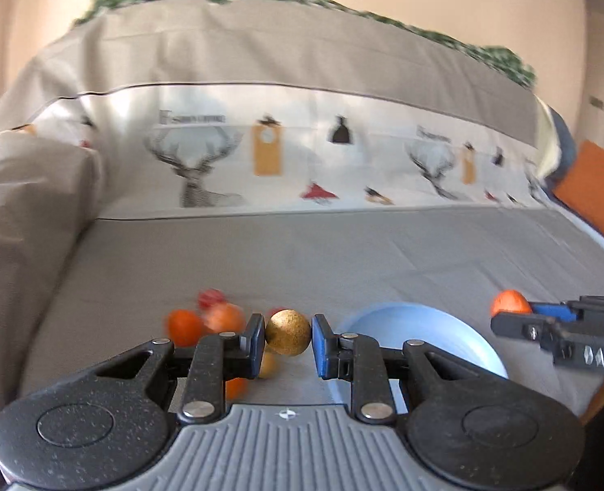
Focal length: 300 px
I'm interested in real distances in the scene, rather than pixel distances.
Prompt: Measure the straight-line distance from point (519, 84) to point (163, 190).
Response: About 1.265 m, straight-line.

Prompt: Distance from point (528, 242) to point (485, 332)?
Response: I'd say 0.433 m.

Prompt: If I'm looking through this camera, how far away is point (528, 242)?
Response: That's 0.608 m.

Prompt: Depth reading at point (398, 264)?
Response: Roughly 0.458 m.

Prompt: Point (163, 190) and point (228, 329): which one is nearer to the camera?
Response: Point (228, 329) is nearer the lens.

